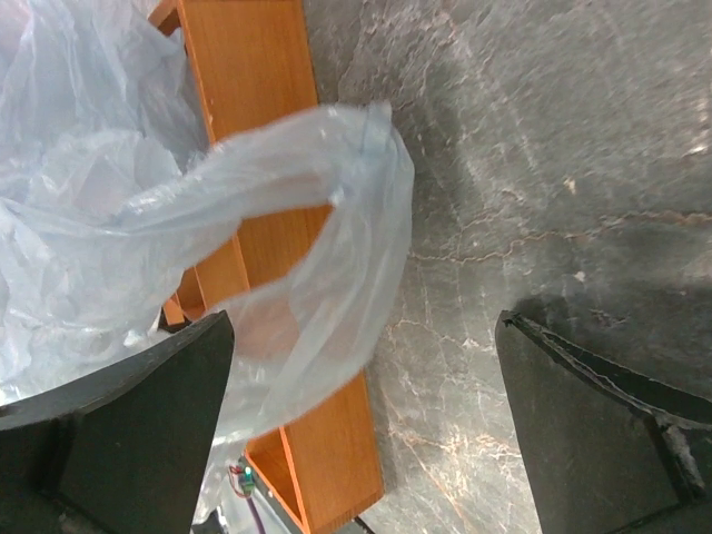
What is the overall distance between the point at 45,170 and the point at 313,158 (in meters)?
0.09

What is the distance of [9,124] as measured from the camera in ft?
0.56

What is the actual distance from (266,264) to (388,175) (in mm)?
75

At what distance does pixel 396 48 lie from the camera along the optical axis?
15.9 centimetres

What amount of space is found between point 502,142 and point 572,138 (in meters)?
0.02

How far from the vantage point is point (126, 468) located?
3.34 inches

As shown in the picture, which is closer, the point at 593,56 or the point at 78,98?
the point at 593,56

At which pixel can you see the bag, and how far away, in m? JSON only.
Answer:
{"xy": [343, 200], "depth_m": 0.158}

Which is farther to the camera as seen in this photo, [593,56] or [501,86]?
[501,86]

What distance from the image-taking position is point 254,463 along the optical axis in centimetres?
30.9

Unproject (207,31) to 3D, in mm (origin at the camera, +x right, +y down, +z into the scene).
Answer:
(-55, -87, 179)

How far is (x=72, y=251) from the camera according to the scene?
0.538ft

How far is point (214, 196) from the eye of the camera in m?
0.16

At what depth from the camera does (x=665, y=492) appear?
0.211 feet

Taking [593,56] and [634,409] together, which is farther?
[593,56]

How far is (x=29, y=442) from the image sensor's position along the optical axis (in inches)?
2.43

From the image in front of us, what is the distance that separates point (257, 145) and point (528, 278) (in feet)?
0.32

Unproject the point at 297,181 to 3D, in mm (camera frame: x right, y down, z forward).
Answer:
(-20, -29, 165)
